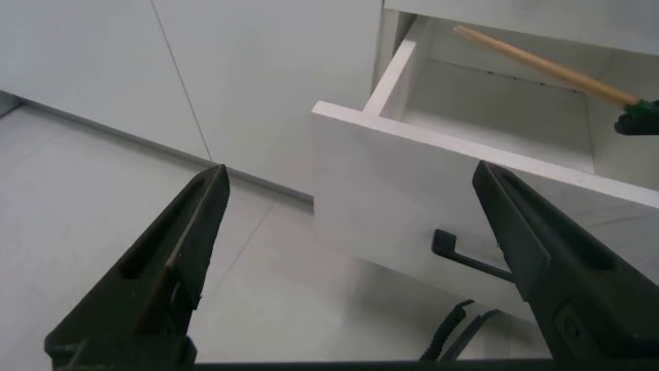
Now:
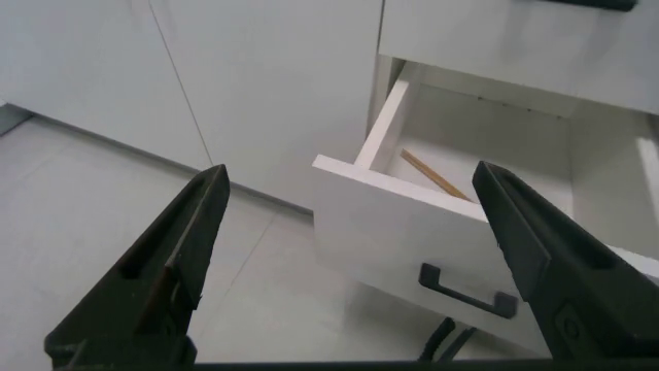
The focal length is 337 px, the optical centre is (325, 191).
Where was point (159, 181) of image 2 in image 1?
[154, 170]
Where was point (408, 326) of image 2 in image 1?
[414, 317]
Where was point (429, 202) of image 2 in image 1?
[446, 149]
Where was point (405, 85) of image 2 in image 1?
[412, 44]
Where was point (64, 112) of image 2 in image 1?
[54, 97]
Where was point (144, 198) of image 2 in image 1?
[137, 186]
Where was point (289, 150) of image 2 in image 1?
[288, 128]
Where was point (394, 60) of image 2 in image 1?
[402, 15]
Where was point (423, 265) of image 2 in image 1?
[436, 232]
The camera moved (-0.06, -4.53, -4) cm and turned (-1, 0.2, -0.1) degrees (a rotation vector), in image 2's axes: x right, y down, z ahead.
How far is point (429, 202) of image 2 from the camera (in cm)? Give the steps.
Match in image 1: (446, 149)
Lens distortion: small
Corrected for the turn = (446, 149) rotated by (1, -0.2, 0.1) degrees = (445, 143)
Shift in y = 143 - 202 = -59 px
Pixels from centre = 143 - 191 = -48 px
Depth = (focal length * move down - pixels from centre * move ahead) / shift = (337 * (-4.53) - (-48) * (-4)) / (-59) = (-1526.61 - 192) / (-59) = -1718.61 / (-59) = 29.1 cm
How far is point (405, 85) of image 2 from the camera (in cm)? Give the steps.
Match in image 1: (412, 44)
Lens distortion: small
Corrected for the turn = (412, 44) rotated by (1, -0.2, 0.1) degrees = (412, 37)
Shift in y = 37 - 85 = -48 px
Pixels from centre = 37 - 191 = -154 px
Depth = (focal length * move down - pixels from centre * move ahead) / shift = (337 * (-4.53) - (-154) * (-4)) / (-48) = (-1526.61 - 616) / (-48) = -2142.61 / (-48) = 44.6 cm
